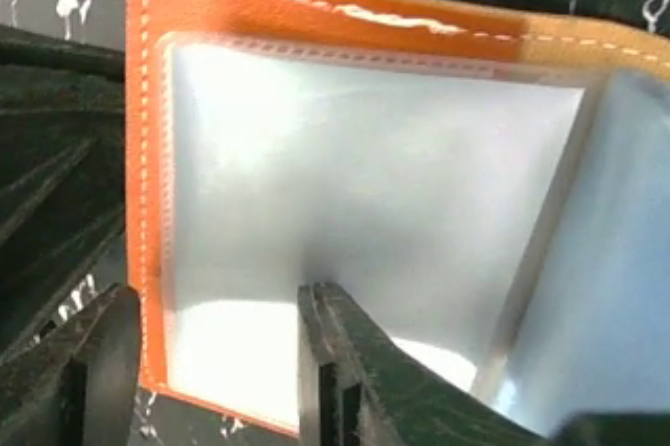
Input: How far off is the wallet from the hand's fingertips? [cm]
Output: 6.5 centimetres
